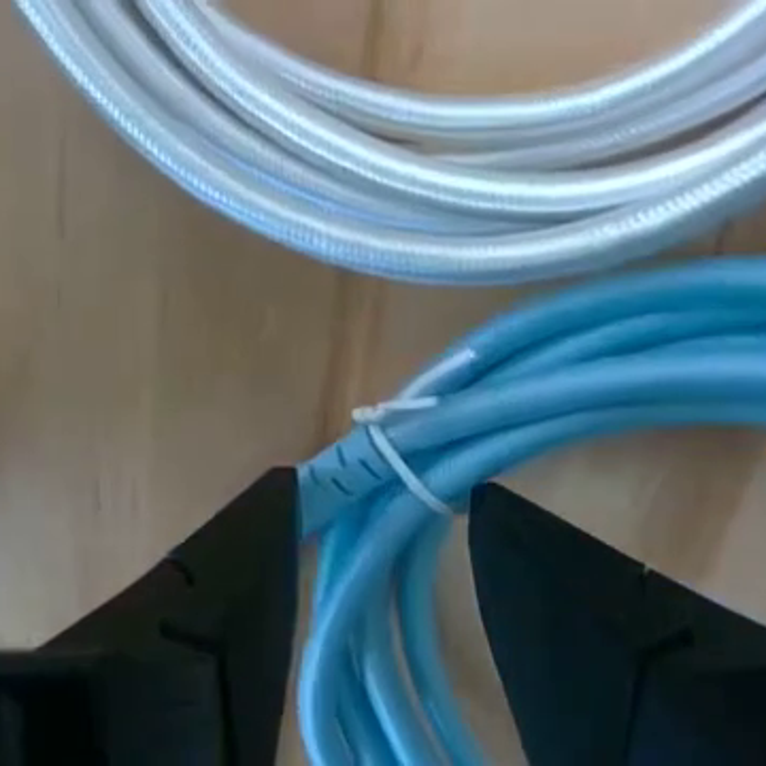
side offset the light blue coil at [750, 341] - 50 mm right.
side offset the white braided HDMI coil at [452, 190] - 8 mm right.
